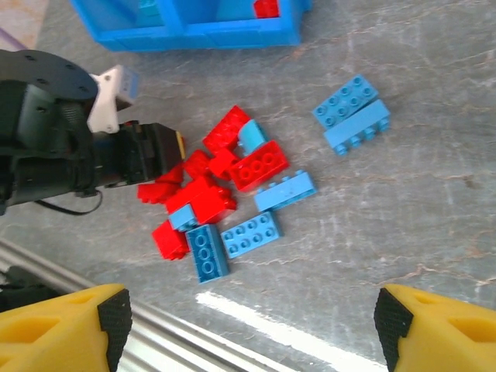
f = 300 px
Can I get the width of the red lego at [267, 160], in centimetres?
3.5 cm
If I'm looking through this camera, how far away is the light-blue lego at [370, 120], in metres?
0.297 m
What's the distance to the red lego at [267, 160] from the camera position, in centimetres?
34.6 cm
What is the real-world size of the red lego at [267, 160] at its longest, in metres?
0.067 m
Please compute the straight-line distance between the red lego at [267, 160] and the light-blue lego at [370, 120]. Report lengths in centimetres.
11.6 cm
